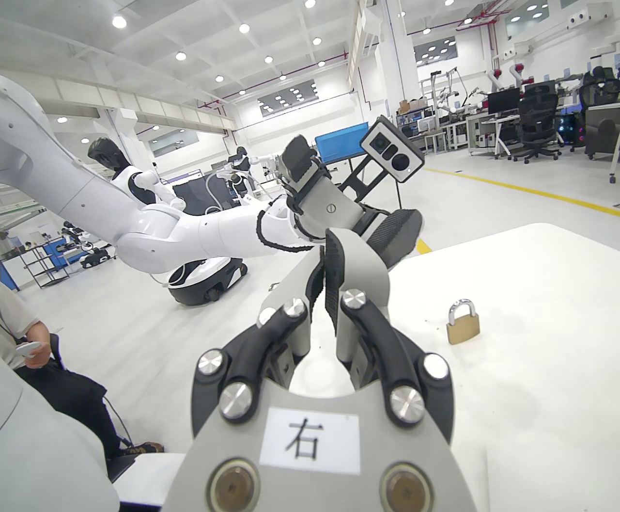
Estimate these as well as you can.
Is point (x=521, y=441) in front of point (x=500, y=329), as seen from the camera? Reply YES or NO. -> YES
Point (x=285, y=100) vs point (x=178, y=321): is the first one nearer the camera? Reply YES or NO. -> NO
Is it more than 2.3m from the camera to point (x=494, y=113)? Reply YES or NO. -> YES
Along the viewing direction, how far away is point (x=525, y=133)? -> about 3.48m
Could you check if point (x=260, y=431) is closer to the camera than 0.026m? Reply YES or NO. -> NO
